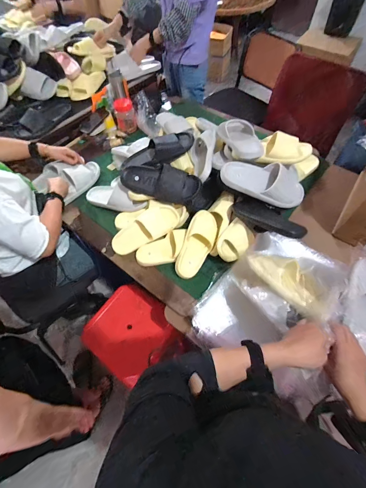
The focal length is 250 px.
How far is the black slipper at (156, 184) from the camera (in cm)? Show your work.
Opposite edges: (123, 169), (197, 194)
Actual size parallel to the image plane ≈ 27.7 cm
Size in the image = √((197 − 123)² + (194 − 169)²) = 78 px
Depth = focal length × actual size ÷ size in the image = 250 × 27.7 ÷ 78 = 88.8 cm
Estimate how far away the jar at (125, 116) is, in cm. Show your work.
Opposite edges: (120, 98), (129, 134)
Actual size parallel to the image plane ≈ 17.5 cm
Size in the image = √((129 − 120)² + (134 − 98)²) = 37 px
Depth = focal length × actual size ÷ size in the image = 250 × 17.5 ÷ 37 = 118.2 cm
